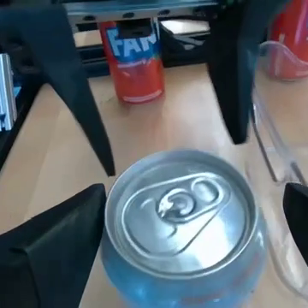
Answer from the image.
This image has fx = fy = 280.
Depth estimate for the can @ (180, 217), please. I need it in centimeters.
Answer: 9.6 centimeters.
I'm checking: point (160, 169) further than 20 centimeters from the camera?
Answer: No.
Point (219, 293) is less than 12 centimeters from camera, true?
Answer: Yes.
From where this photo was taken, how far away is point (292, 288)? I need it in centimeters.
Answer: 18.4 centimeters.
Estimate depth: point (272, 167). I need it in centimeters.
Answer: 26.0 centimeters.
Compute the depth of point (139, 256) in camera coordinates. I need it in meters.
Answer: 0.091 meters.
